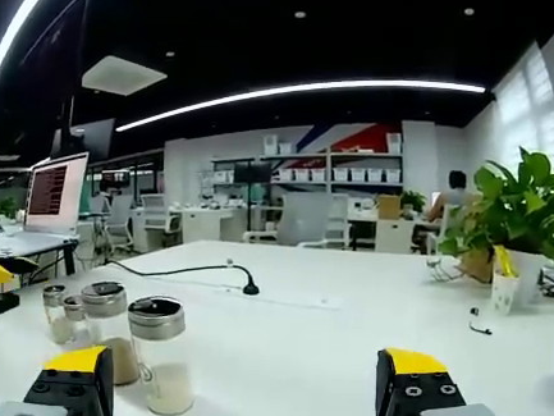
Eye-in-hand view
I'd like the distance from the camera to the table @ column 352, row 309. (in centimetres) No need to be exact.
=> 51 cm.
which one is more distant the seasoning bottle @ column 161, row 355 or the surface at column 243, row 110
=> The surface at column 243, row 110.
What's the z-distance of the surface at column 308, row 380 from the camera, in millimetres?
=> 285 mm.
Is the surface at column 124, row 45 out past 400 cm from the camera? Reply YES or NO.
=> NO.
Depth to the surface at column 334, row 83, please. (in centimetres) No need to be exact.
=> 339 cm.
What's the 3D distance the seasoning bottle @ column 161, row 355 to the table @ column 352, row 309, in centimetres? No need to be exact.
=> 41 cm.
